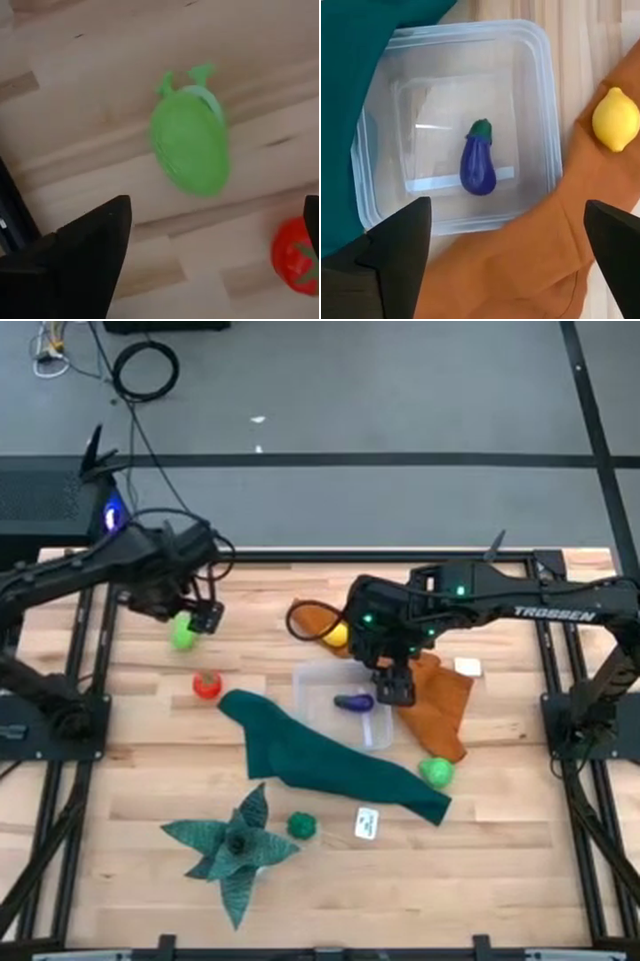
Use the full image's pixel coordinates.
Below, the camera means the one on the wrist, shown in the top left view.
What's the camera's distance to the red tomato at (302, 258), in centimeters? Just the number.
18.5

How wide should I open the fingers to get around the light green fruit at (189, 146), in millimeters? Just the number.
49

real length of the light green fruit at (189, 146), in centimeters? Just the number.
7.0

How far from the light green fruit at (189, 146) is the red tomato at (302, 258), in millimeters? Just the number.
103

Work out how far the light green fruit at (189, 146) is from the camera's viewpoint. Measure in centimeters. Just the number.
17.7

